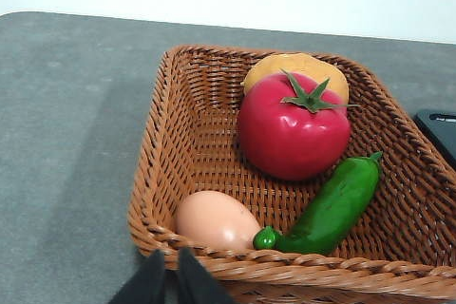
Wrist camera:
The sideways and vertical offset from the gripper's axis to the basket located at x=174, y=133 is 0.1 cm right and 2.4 cm down.
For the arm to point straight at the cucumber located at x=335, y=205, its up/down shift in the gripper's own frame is 5.3 cm down.
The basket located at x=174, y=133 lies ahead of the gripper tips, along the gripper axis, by 20.3 cm.
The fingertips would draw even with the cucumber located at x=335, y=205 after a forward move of 14.1 cm.
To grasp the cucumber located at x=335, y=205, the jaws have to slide right.
